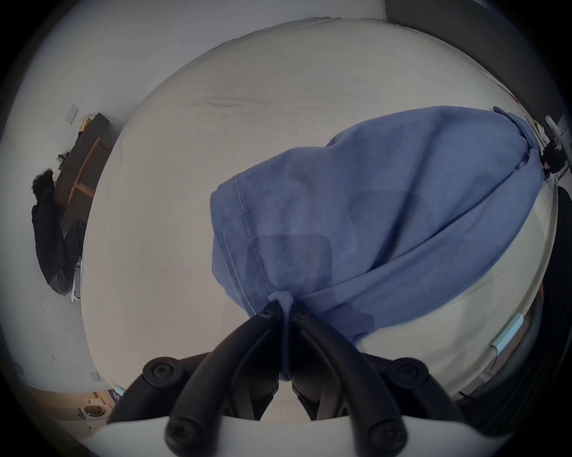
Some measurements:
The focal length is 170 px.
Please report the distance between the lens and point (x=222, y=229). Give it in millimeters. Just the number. 113
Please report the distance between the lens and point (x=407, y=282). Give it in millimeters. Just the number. 96
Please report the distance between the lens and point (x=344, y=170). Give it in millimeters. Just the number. 102
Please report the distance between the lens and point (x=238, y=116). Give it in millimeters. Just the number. 187
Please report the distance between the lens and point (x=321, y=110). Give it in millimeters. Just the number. 156
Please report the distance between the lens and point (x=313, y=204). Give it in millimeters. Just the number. 105
